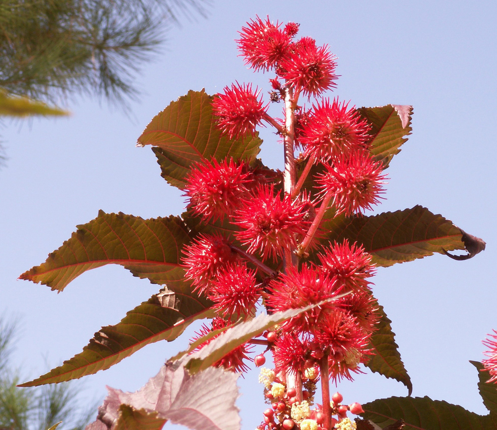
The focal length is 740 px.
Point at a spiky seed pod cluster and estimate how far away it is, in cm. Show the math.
Position in the image: (288, 217)
Edge pixels: (276, 23), (297, 422)
Apparent size = sqrt((297 - 276)^2 + (422 - 23)^2) = 400 px
Physical size: about 18.0 cm
Distance from the camera = focal length * physical size / apparent size = 740 * 18.0 / 400 = 33.3 cm
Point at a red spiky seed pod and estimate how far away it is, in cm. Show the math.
Position in the image: (270, 222)
Edge pixels: (235, 234), (305, 211)
Apparent size = sqrt((305 - 235)^2 + (234 - 211)^2) = 74 px
Physical size: about 3.2 cm
Distance from the camera = focal length * physical size / apparent size = 740 * 3.2 / 74 = 32.0 cm
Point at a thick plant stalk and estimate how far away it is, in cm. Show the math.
Position in the image: (289, 143)
Edge pixels: (289, 87), (289, 193)
Apparent size = 193 - 87 = 106 px
Physical size: about 5.1 cm
Distance from the camera = focal length * physical size / apparent size = 740 * 5.1 / 106 = 35.6 cm
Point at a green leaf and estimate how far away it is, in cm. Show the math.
Position in the image: (132, 333)
Edge pixels: (19, 385), (204, 299)
Apparent size = sqrt((204 - 19)^2 + (385 - 299)^2) = 204 px
Physical size: about 10.3 cm
Distance from the camera = focal length * physical size / apparent size = 740 * 10.3 / 204 = 37.4 cm
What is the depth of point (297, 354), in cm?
30.6
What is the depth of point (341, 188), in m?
0.324
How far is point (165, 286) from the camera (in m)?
0.390
